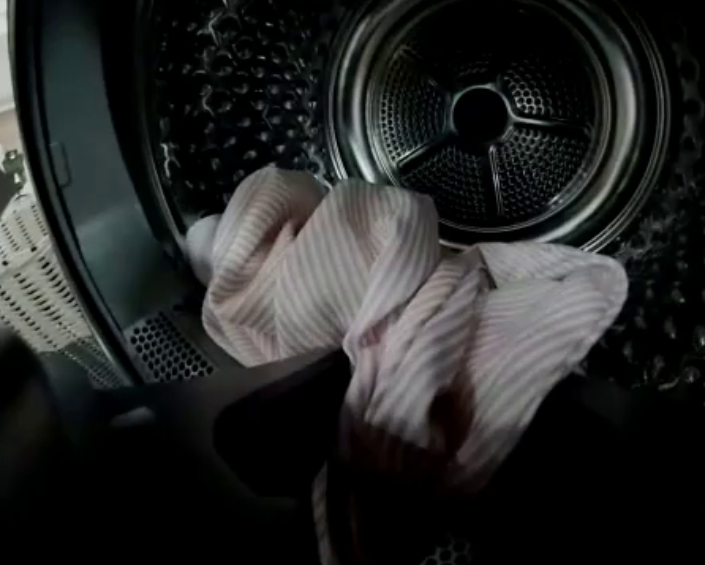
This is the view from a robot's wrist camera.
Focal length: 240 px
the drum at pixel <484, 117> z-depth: 26 centimetres
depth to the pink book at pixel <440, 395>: pink book not visible
